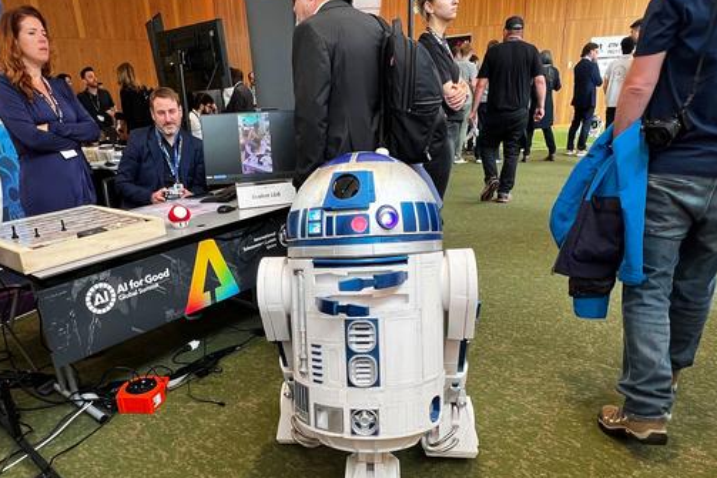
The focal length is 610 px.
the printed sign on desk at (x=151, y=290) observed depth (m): 2.507
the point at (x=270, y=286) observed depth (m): 1.743
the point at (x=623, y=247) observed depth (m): 1.838
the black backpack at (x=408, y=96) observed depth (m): 2.342
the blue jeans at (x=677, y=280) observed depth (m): 2.001
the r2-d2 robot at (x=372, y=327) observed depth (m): 1.589
